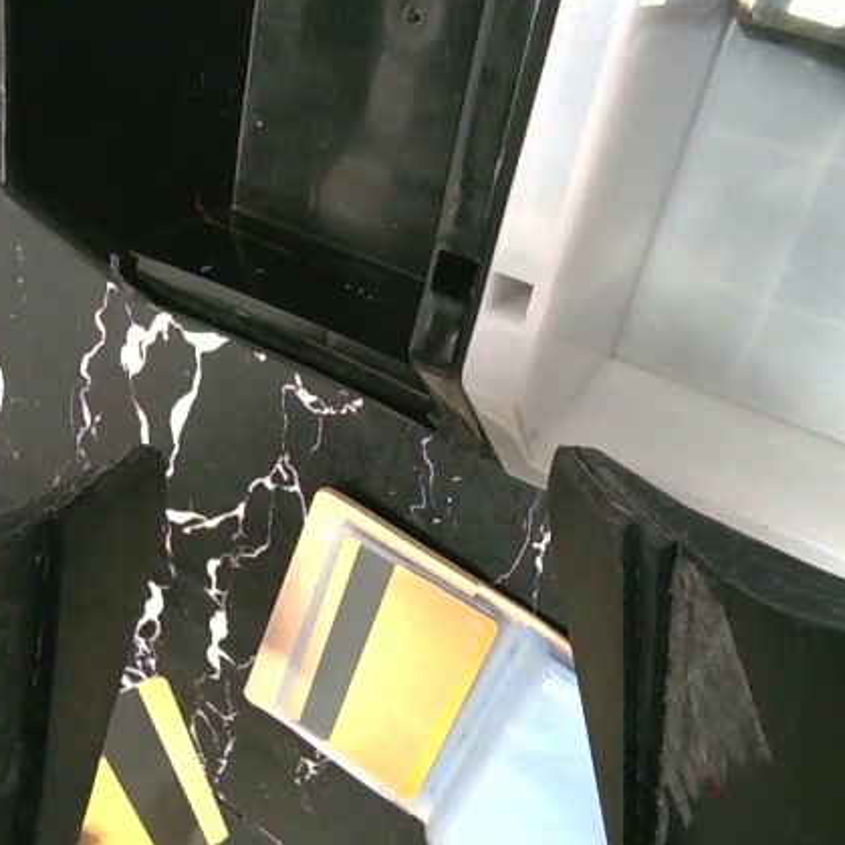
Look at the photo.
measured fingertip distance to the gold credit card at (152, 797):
0.117 m
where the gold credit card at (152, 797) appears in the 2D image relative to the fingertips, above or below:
below
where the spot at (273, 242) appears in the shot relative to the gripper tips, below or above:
above
